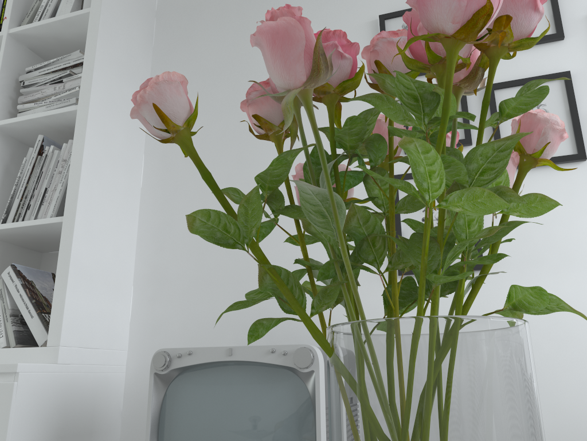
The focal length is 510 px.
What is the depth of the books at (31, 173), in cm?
176.3
